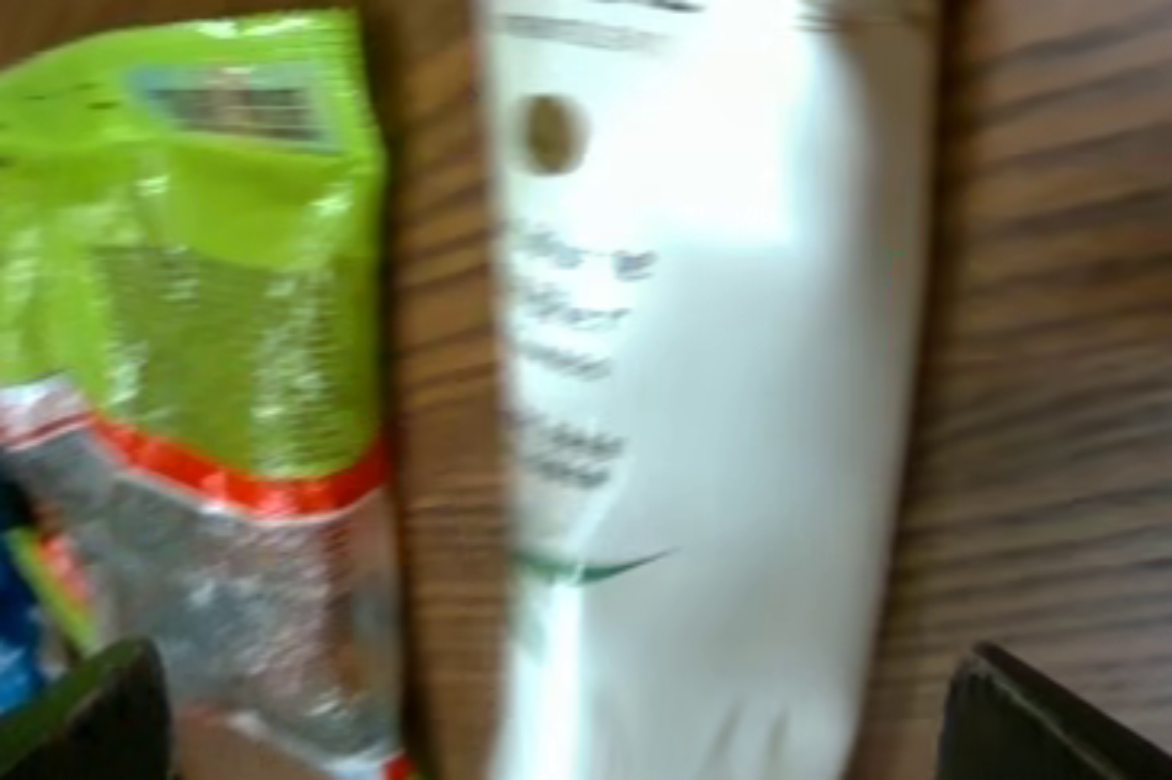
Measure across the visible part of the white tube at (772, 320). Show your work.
Physical size ≈ 4.8 cm
Endpoints: (502, 320), (919, 320)
Size in the image = 919 − 502 = 417 px
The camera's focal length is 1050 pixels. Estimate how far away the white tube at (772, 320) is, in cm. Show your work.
Depth = focal length × physical size / size in the image = 1050 × 4.8 / 417 = 12.1 cm
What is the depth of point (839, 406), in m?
0.117
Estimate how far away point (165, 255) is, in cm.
19.2
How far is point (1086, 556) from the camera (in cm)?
12.7
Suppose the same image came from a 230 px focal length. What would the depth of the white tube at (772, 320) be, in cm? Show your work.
Depth = focal length × physical size / size in the image = 230 × 4.8 / 417 = 2.6 cm
